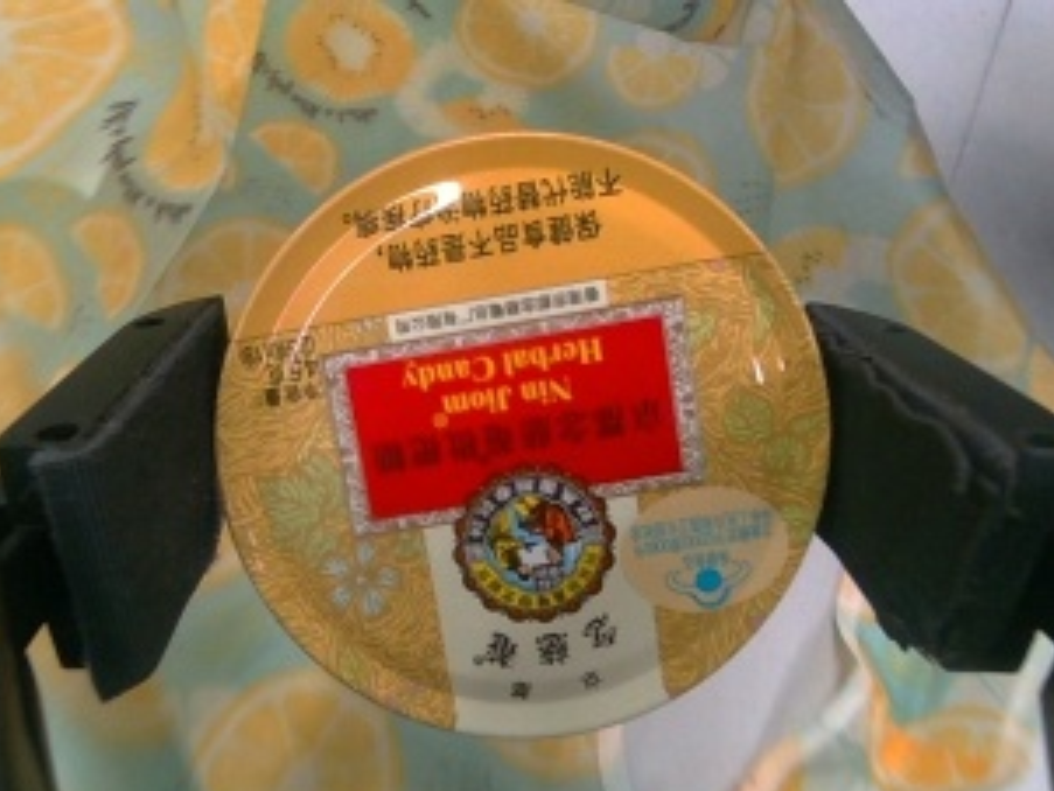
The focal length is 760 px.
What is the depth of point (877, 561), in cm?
7.8
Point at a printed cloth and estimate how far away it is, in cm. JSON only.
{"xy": [19, 169], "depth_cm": 22.9}
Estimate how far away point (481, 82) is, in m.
0.265
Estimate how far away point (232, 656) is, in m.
0.174
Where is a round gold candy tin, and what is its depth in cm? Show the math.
Pixel: (523, 411)
Edge pixels: (218, 434), (828, 434)
Apparent size = 828 - 218 = 610 px
Real size ≈ 6.2 cm
Distance = focal length * real size / apparent size = 760 * 6.2 / 610 = 7.7 cm
